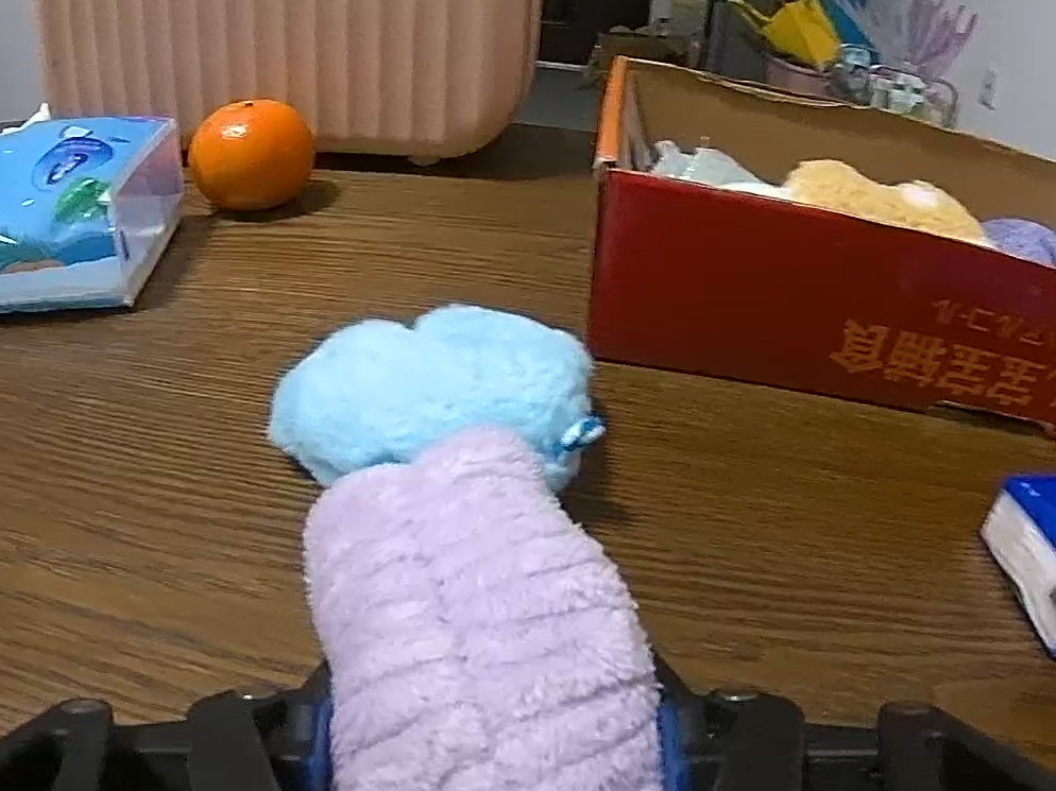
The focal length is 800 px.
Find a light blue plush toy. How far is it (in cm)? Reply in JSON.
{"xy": [423, 390], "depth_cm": 19.4}
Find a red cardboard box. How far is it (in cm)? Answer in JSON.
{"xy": [854, 307], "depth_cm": 24.2}
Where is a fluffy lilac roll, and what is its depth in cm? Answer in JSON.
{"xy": [477, 657], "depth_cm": 10.9}
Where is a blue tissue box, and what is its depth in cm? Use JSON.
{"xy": [14, 231], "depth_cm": 25.5}
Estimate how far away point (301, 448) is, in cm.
20.2
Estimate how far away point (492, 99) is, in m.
0.390
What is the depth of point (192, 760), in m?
0.083
